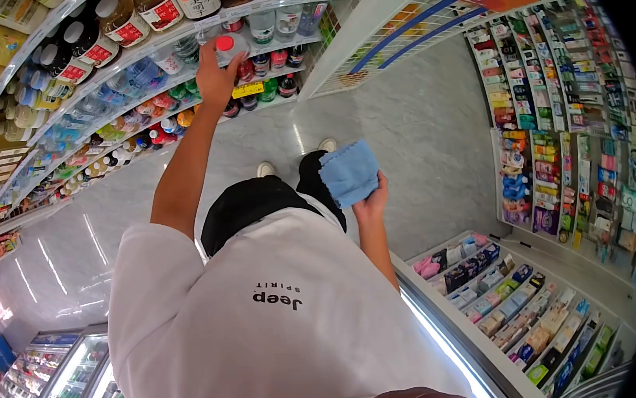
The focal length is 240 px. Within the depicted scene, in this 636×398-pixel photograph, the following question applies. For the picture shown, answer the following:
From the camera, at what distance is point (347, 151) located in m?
0.583

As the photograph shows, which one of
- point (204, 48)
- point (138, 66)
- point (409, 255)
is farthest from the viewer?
point (409, 255)

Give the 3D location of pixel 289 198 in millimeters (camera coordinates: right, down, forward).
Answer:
(-58, -1, 495)

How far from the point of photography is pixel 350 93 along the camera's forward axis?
1433 mm

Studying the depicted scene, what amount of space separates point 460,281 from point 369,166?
4.781ft

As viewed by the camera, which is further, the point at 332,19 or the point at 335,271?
the point at 332,19

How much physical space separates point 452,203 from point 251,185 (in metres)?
1.814

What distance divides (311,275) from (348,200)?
0.293 meters

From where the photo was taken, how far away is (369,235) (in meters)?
0.536

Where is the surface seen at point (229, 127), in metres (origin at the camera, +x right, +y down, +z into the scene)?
(-0.515, -0.428, 1.319)

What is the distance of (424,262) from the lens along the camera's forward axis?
1705mm

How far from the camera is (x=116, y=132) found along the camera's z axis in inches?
26.64

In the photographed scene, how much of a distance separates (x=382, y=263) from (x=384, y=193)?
0.534 feet

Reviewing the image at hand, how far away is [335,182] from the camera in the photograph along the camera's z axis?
1.901 feet

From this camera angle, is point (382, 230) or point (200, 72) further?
point (382, 230)

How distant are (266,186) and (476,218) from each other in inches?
85.88

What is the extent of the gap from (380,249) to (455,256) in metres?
1.623

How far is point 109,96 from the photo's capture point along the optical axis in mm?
426

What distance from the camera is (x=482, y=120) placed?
5.663 feet

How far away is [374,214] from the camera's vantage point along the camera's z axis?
1.768 feet

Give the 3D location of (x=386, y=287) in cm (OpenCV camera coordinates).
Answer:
(10.0, 12.4, 31.8)

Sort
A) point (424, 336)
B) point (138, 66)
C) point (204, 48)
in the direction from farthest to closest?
1. point (138, 66)
2. point (204, 48)
3. point (424, 336)

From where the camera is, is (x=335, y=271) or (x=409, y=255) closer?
(x=335, y=271)
